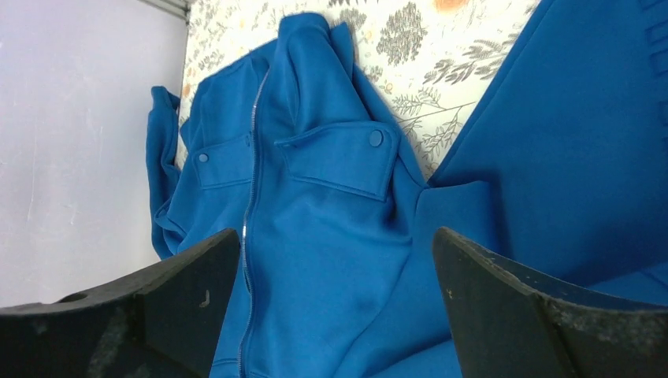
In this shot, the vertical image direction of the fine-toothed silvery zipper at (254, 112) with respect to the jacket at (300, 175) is up.
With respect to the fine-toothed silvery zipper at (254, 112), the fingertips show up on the right side of the frame.
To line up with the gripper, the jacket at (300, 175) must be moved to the right in this image.
